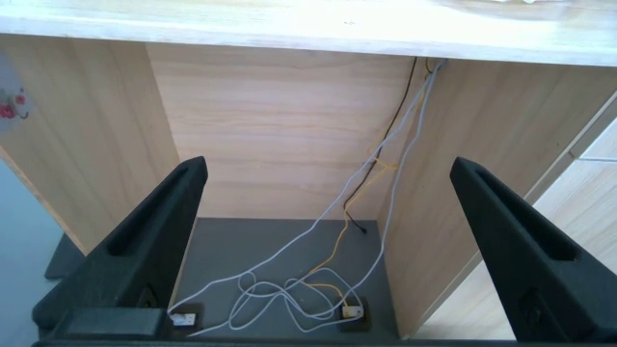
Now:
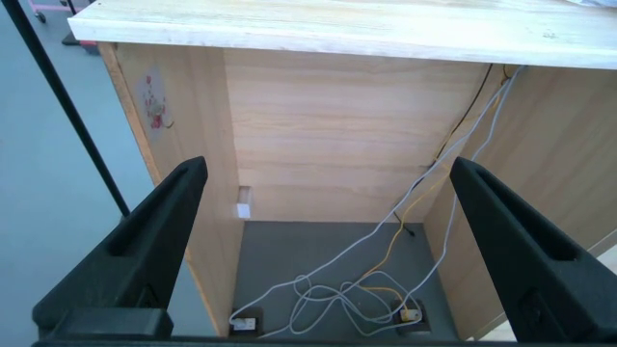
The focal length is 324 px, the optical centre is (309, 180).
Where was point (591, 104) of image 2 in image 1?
[490, 97]
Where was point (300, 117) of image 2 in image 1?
[233, 112]
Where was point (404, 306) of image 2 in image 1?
[344, 303]
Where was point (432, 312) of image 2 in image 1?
[374, 309]
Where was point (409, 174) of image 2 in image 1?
[354, 171]
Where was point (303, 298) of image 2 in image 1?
[245, 294]
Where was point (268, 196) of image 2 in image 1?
[216, 192]
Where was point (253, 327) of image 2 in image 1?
[192, 322]
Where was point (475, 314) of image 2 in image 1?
[411, 311]
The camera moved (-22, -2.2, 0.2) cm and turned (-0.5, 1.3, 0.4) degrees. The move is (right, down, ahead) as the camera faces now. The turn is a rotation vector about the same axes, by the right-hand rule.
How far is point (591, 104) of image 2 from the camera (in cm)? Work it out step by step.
Same point in image 1: (490, 97)
Lens distortion: small
With the camera's turn undone = (490, 97) rotated by (0.5, -1.3, -0.4) degrees = (480, 94)
Disparity in x = 480 - 591 = -111 px
Pixels from centre = 480 - 309 = 171 px
Depth = (focal length * move right - pixels from centre * move ahead) / disparity = (324 * (-22) - 171 * 0.2) / (-111) = (-7128 - 34.2) / (-111) = -7162.2 / (-111) = 64.5 cm
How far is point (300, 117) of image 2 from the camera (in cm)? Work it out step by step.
Same point in image 1: (233, 112)
Lens distortion: small
With the camera's turn undone = (233, 112) rotated by (0.5, -1.3, -0.4) degrees = (225, 109)
Disparity in x = 225 - 300 = -75 px
Pixels from centre = 225 - 309 = -84 px
Depth = (focal length * move right - pixels from centre * move ahead) / disparity = (324 * (-22) - (-84) * 0.2) / (-75) = (-7128 - (-16.8)) / (-75) = -7111.2 / (-75) = 94.8 cm
